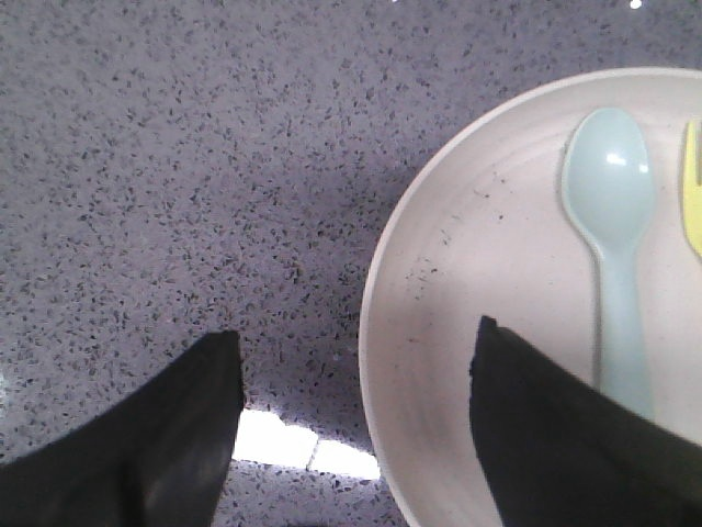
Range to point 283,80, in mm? That's 235 millimeters.
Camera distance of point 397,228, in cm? Maybe 19.4 centimeters.
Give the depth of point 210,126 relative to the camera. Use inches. The depth is 9.2 inches.
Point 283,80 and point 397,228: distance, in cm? That's roughly 9.0 centimeters.
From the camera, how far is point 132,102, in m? The depth is 0.240 meters.
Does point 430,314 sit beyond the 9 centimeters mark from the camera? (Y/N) Y
